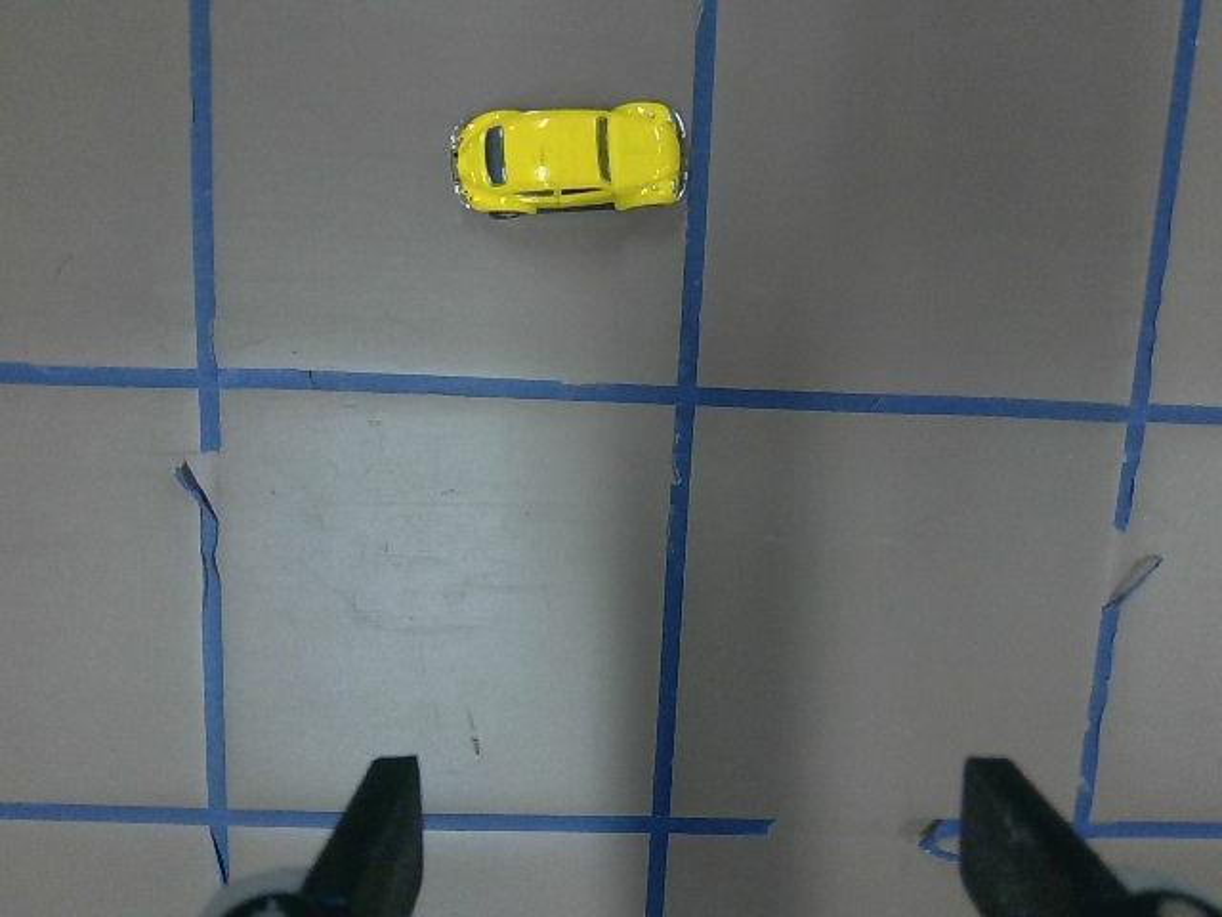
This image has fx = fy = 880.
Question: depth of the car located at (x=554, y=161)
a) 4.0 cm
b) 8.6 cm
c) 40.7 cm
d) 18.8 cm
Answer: c

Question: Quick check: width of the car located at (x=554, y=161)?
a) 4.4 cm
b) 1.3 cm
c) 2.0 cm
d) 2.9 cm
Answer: a

